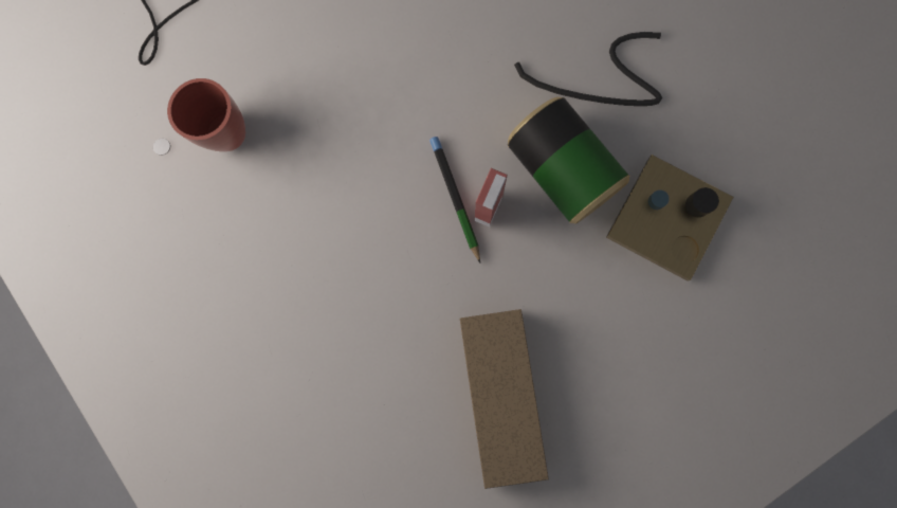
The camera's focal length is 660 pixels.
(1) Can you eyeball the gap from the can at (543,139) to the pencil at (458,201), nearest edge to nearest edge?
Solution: ~7cm
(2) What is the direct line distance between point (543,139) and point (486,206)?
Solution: ~9cm
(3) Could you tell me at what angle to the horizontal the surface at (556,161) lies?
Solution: ~29°
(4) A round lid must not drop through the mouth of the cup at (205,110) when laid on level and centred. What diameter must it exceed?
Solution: ~6cm
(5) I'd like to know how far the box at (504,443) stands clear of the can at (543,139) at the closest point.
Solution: ~10cm
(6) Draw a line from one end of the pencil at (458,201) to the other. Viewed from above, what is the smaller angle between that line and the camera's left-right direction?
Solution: ~70°
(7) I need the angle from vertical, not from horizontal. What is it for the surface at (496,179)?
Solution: ~89°
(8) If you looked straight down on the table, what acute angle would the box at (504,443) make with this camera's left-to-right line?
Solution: ~82°
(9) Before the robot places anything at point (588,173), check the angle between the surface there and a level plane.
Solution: ~4°
